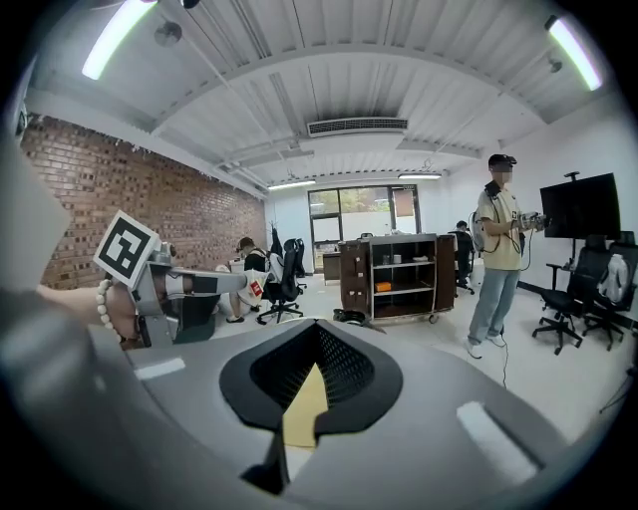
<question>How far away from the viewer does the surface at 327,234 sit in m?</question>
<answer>Approx. 4.70 m.</answer>
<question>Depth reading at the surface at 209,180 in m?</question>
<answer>Approx. 2.31 m.</answer>
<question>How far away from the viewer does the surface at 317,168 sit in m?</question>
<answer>Approx. 3.69 m.</answer>
